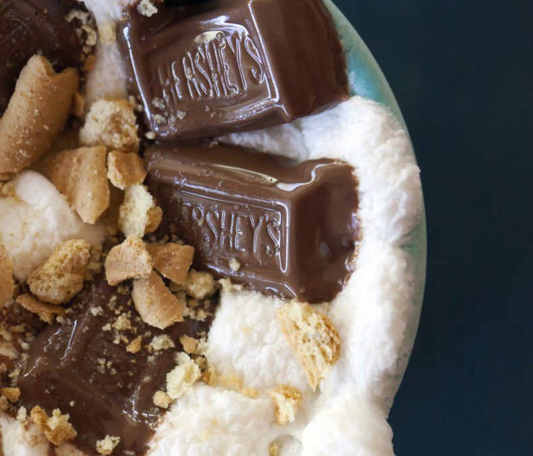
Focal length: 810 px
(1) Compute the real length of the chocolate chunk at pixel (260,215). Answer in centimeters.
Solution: Around 3.2 cm long.
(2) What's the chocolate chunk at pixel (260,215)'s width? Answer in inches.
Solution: Just about 0.8 in.
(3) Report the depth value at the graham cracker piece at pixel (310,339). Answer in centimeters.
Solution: I'd say 11.2 cm.
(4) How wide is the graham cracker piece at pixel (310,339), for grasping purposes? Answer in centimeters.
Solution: Somewhere near 0.7 cm.
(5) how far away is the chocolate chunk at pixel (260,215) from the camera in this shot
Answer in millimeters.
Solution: Close to 117 mm.
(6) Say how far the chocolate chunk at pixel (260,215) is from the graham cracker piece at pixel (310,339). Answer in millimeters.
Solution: It's about 19 mm.
